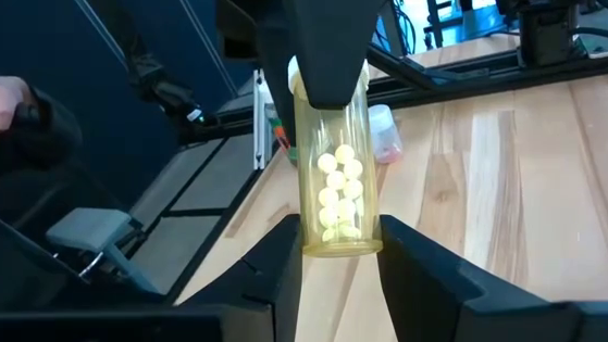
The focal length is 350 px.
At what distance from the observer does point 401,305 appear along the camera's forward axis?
0.084 meters

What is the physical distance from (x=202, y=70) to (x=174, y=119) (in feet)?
8.796

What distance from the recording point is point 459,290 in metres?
0.062

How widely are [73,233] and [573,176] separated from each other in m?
1.025

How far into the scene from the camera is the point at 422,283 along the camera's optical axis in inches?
2.87

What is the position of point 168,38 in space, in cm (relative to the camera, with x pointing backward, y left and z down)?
(-284.5, 108.6, -106.2)

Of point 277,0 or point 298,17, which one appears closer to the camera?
point 298,17

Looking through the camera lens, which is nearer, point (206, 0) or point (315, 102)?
point (315, 102)

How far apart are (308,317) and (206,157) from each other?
2.521m

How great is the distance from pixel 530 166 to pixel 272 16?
0.287 metres

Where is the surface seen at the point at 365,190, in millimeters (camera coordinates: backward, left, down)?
(-98, -17, 5)

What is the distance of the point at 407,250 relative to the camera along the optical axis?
80 mm

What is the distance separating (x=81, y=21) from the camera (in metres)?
2.275

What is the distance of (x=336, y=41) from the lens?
9.2 cm

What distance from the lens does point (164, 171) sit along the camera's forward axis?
2718 mm

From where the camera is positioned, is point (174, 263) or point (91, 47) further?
point (91, 47)

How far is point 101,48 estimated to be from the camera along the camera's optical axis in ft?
7.809

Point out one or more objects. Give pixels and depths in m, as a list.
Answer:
- yellow bottle [338,187]: 0.097 m
